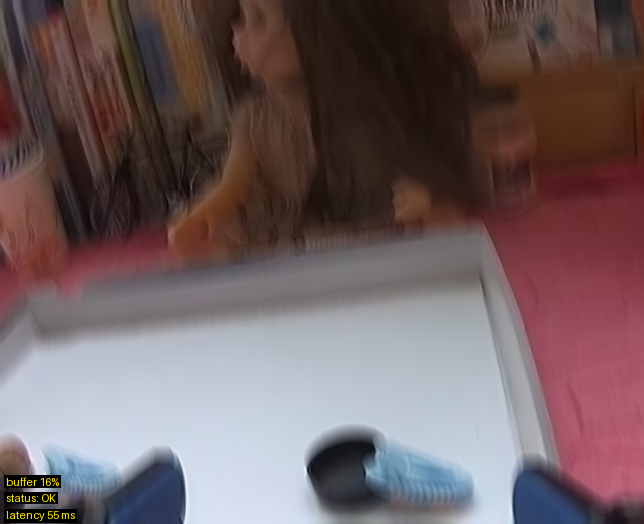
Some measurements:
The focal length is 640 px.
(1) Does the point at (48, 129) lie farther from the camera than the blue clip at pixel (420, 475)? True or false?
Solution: True
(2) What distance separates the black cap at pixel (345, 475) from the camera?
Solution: 24.0 cm
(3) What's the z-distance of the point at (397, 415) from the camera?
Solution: 27.5 cm
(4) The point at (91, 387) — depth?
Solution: 34.2 cm
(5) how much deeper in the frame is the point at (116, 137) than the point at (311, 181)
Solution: 12.5 cm
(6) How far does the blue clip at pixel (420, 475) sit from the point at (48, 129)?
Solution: 47.9 cm
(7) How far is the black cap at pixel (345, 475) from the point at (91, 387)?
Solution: 17.2 cm
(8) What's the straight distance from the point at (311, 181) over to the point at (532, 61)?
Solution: 19.6 cm
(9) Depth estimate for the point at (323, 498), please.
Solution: 23.3 cm
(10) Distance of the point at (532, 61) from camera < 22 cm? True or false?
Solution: False
